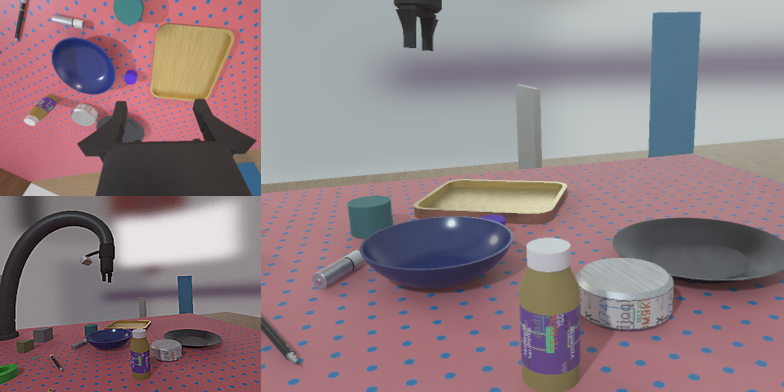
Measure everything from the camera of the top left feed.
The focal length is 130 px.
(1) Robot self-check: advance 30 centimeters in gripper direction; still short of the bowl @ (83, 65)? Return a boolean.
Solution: false
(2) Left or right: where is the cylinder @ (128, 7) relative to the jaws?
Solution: Going by the photo, left.
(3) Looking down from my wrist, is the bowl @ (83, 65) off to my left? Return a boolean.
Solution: true
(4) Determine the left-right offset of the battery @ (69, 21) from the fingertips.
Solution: Close to 0.185 meters to the left.
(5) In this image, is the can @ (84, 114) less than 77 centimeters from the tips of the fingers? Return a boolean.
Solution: true
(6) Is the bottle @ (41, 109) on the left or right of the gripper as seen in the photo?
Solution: It's left for the bottle @ (41, 109).
